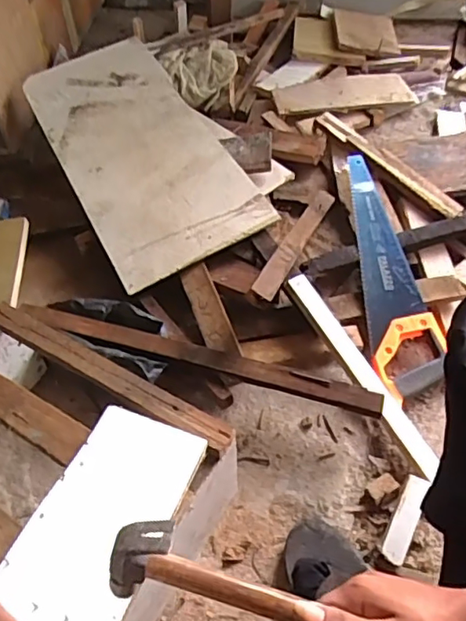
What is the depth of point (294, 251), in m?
0.884
